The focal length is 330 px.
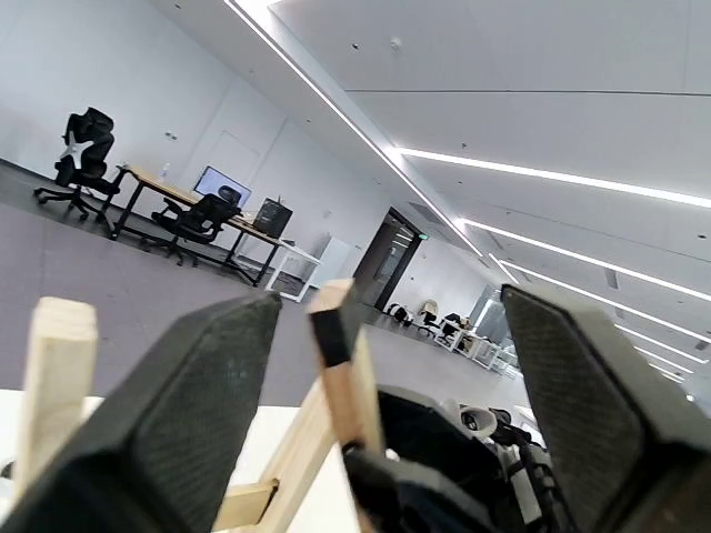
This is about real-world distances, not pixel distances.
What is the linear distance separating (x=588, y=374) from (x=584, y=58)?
103.43 inches

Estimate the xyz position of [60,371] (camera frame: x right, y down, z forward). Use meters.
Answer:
(-0.137, 0.039, 0.147)

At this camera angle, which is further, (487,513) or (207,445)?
(487,513)

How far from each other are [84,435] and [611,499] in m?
0.08

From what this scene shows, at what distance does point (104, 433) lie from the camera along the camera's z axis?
4.2cm

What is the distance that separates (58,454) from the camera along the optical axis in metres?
0.04

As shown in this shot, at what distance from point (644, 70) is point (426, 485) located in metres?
2.60

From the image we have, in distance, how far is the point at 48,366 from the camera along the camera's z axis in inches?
5.64

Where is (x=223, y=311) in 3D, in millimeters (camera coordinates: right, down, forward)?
(-31, 6, 69)

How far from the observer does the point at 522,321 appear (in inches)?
3.24

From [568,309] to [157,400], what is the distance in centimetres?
7.4

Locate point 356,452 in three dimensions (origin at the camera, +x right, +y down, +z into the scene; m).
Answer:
(-0.006, 0.058, 0.116)

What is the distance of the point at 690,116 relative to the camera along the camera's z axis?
192.4cm

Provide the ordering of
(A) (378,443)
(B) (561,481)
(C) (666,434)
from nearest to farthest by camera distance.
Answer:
1. (C) (666,434)
2. (B) (561,481)
3. (A) (378,443)

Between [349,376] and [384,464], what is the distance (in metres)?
0.03

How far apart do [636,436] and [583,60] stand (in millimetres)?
2652

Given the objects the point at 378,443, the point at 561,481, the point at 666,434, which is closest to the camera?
the point at 666,434

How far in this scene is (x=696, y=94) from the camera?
70.57 inches

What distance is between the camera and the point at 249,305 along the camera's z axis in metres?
0.08

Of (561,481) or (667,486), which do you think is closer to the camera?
(667,486)

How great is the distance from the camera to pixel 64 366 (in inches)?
5.83

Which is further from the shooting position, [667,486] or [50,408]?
[50,408]

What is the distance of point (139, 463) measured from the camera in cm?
4.3
